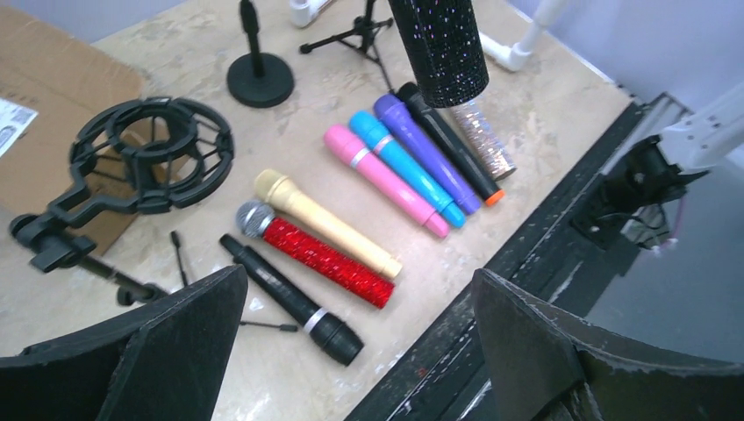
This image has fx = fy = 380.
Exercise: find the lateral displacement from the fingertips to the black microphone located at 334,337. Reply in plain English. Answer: Maybe 4.3 cm left.
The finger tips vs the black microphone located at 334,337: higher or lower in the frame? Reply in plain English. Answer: The finger tips are higher in the frame.
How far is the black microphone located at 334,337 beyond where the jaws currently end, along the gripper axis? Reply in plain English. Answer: Close to 10.9 cm.
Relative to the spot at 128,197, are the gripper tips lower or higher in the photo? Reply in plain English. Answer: In the photo, the gripper tips appear lower than the spot at 128,197.
